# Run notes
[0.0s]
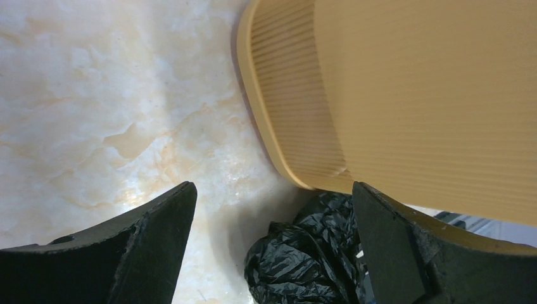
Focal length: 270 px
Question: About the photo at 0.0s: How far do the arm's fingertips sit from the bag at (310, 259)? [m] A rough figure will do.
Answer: 0.18 meters.

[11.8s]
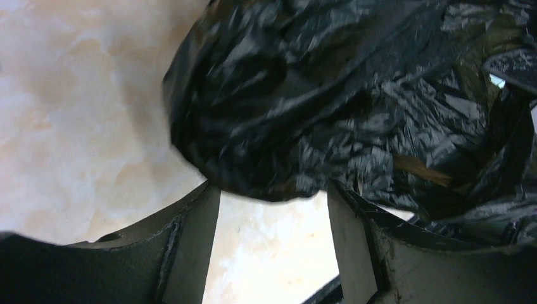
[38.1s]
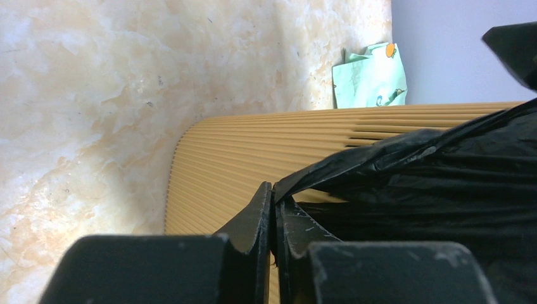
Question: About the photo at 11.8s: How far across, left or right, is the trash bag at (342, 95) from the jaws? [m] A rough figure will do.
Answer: Right 0.04 meters.

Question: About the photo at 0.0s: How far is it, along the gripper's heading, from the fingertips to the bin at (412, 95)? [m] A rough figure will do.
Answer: 0.05 meters.

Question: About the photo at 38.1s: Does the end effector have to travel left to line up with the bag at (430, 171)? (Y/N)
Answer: N.

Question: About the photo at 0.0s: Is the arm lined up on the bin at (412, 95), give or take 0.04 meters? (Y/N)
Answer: N.

